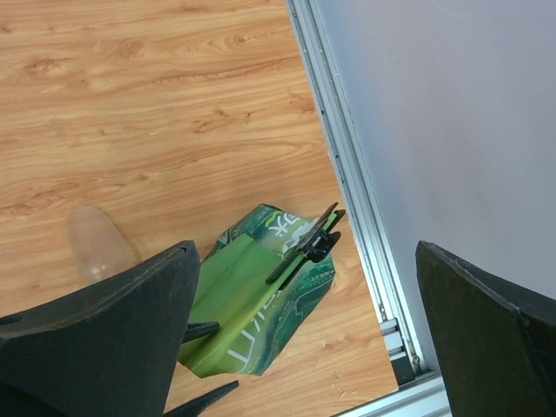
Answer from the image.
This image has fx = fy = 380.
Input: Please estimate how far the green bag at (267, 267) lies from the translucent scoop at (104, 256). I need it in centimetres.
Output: 26.2 centimetres
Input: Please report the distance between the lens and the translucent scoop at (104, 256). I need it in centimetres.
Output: 48.0 centimetres
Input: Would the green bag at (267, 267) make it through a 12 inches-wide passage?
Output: yes
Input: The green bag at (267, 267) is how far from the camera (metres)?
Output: 0.345 metres
